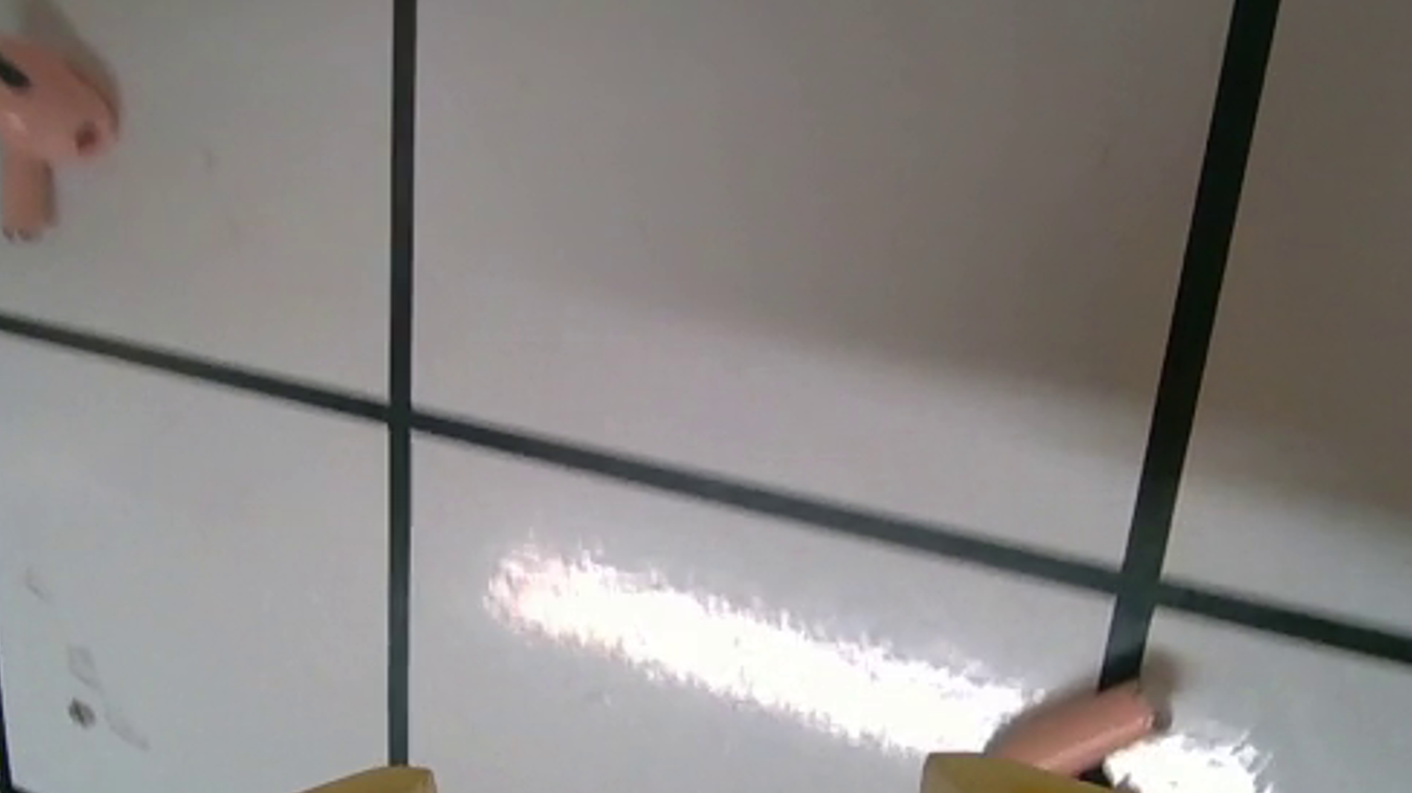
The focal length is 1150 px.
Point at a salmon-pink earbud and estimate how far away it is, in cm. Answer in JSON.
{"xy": [50, 120], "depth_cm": 16.9}
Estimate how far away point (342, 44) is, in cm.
15.4
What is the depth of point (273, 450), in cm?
17.7
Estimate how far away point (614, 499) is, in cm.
15.2
